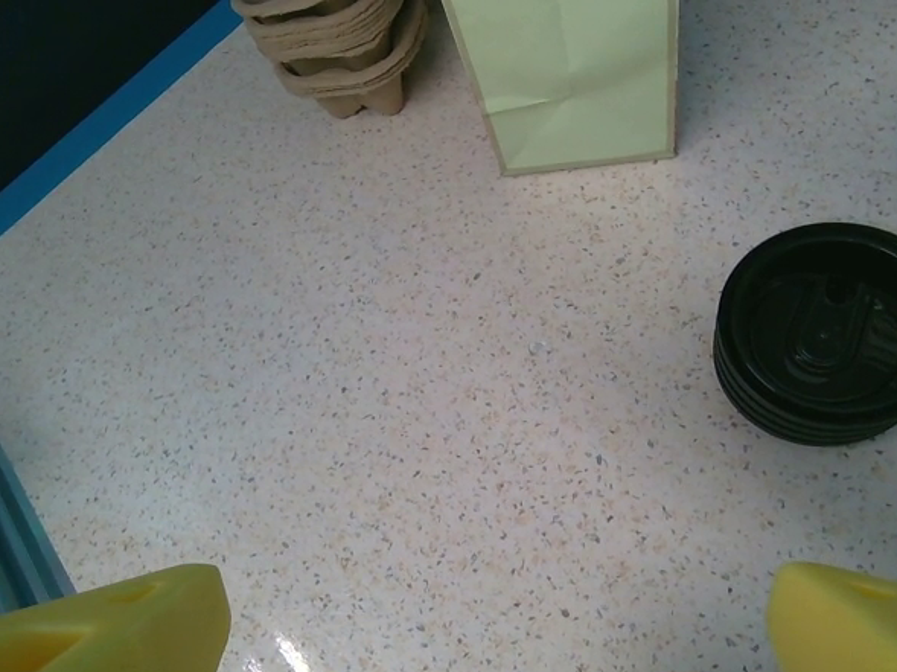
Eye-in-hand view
Toward the pale green paper bag at (573,75): must the black lid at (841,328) shift left or right in the frame?
=> Left
which way does the pale green paper bag at (573,75) move in the image to get to the black lid, up or down?
=> Down
